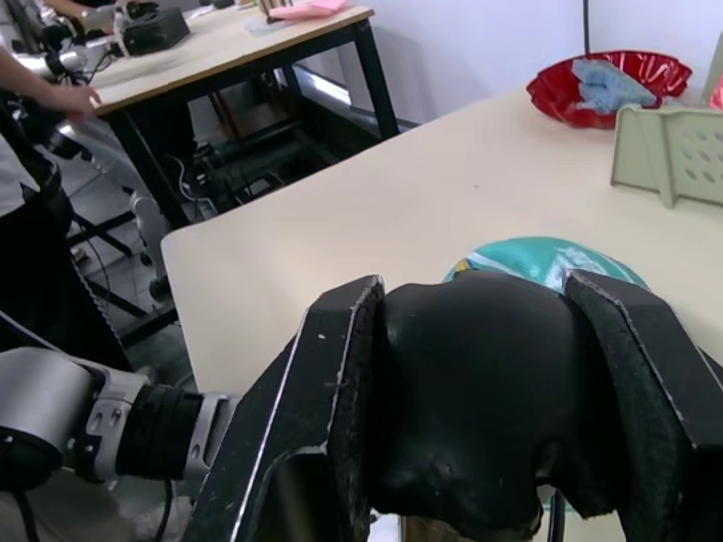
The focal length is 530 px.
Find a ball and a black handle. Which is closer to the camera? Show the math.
Ball: pixel (545, 261), depth ≈ 31.9 cm
Black handle: pixel (472, 406), depth ≈ 6.9 cm
Compare the depths: 6.9 < 31.9
Closer to the camera: black handle
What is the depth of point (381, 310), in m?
0.086
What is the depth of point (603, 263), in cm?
31.6
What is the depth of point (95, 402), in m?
0.337
